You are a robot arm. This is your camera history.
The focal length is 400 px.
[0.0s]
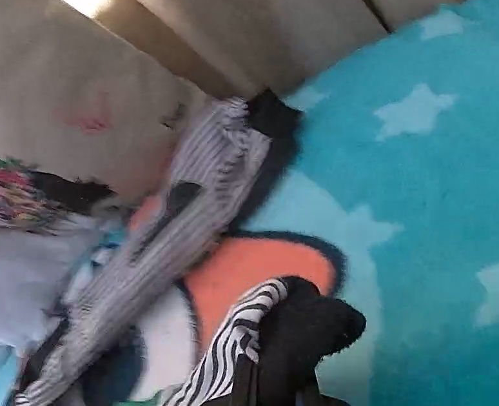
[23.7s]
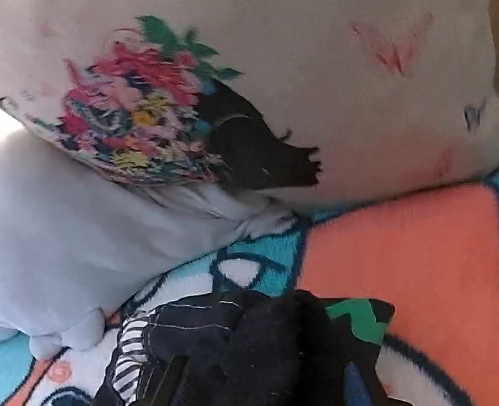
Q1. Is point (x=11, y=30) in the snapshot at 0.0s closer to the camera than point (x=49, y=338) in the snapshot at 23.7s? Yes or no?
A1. Yes

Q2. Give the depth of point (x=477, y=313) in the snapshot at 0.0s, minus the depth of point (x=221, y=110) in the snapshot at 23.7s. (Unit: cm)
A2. -4.4 cm

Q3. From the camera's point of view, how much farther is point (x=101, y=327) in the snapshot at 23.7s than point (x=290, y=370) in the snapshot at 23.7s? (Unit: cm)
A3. 18.1 cm

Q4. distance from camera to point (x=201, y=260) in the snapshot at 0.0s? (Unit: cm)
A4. 31.4 cm

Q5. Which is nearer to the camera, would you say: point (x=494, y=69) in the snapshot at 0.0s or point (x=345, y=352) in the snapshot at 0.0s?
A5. Point (x=345, y=352) in the snapshot at 0.0s

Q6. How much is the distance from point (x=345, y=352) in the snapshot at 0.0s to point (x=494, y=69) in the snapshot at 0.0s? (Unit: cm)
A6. 21.8 cm

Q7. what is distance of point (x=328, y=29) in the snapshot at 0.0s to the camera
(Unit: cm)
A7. 35.4 cm

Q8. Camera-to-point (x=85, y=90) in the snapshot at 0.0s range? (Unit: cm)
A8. 30.6 cm

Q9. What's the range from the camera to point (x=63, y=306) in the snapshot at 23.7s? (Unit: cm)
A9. 29.5 cm

